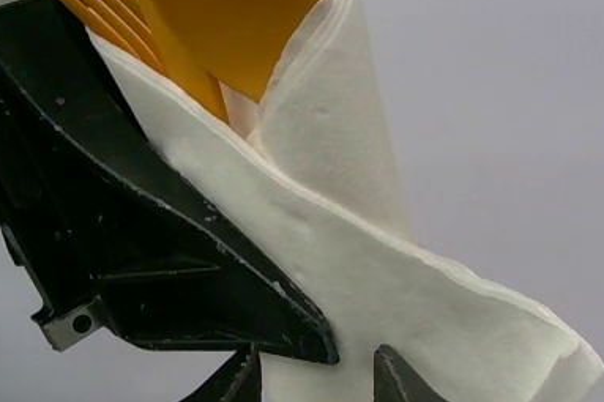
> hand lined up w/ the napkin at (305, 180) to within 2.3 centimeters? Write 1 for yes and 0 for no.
0
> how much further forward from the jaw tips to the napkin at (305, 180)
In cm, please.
1.9 centimeters.
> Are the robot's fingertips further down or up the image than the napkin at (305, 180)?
Down.
